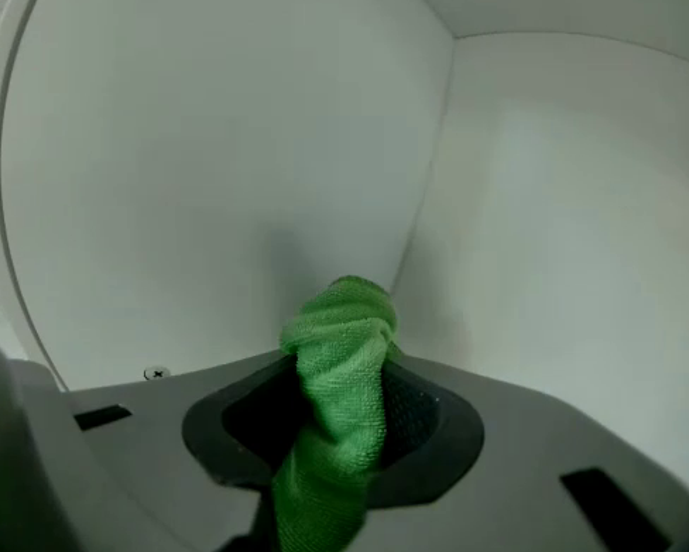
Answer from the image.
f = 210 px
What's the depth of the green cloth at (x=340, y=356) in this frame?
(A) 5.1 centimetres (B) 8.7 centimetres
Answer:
B
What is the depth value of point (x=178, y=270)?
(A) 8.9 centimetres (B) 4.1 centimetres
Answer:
A
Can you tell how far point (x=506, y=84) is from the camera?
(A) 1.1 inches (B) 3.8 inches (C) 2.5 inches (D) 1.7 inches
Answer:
B
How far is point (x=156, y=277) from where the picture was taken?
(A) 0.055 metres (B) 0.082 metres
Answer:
B
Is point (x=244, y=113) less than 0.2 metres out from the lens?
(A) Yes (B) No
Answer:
A
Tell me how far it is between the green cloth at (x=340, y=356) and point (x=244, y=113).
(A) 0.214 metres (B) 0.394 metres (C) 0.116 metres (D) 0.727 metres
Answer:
C
